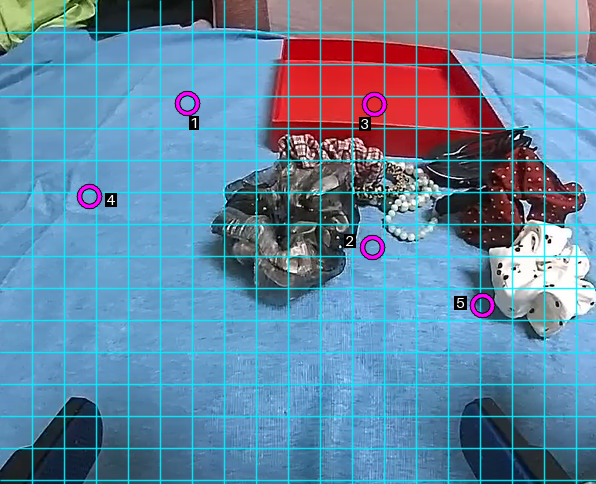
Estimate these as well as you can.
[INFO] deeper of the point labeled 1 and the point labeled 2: The point labeled 1.
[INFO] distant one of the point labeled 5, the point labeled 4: The point labeled 4.
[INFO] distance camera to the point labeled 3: 47.1 cm.
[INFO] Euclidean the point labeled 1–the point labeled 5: 38.7 cm.
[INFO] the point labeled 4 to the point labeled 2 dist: 25.3 cm.
